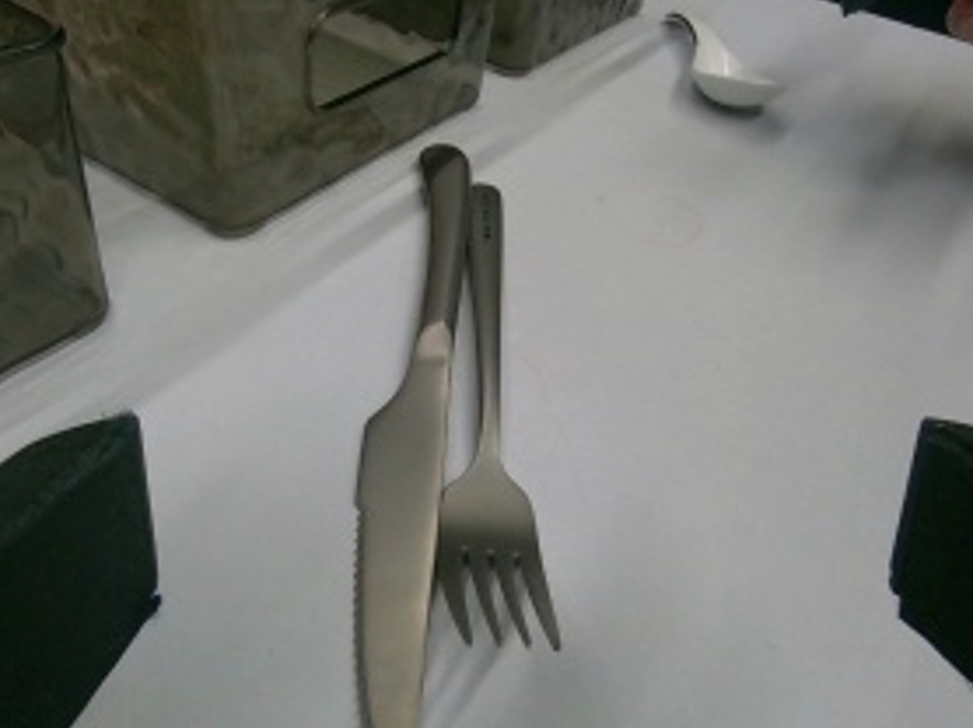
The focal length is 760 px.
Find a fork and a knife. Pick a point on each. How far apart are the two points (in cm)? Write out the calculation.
Fork: pixel (488, 523), depth ≈ 17.9 cm
Knife: pixel (400, 470), depth ≈ 18.8 cm
Offset across the image ≈ 2.4 cm
Depth offset = 18.8 - 17.9 = 0.9 cm
Distance = √(offset across the image² + depth offset²) = √(2.4² + 0.9²) = 2.6 cm
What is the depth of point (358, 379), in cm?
21.0
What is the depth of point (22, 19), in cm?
16.8
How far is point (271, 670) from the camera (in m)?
0.152
